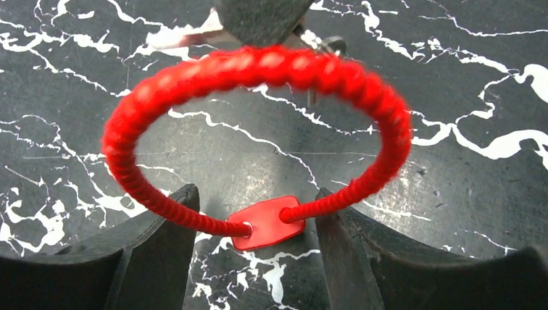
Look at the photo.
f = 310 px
Under 23 cm from the camera, the red tag at (264, 222)? Answer: Yep
How far from the camera would you say pixel (517, 214) is? Use cm. Answer: 16.5
What depth does the camera see pixel (380, 22) at? Use cm. Answer: 19.6
Quick one: how much further out is pixel (143, 13) than pixel (258, 217)? Use cm. Answer: 6.6
